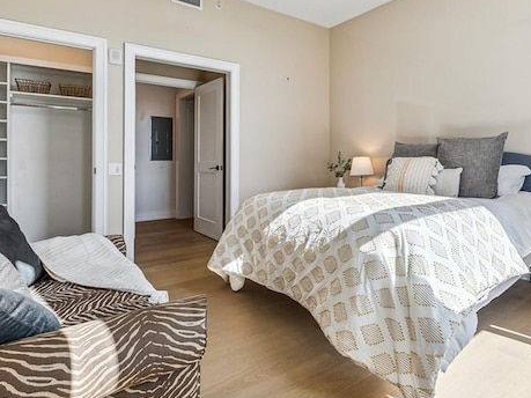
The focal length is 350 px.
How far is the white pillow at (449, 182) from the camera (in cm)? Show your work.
Edge pixels: (448, 168), (448, 196)
Actual size ≈ 24.2 cm
Apparent size = 196 - 168 = 28 px
Depth = focal length * actual size / apparent size = 350 * 24.2 / 28 = 302.5 cm
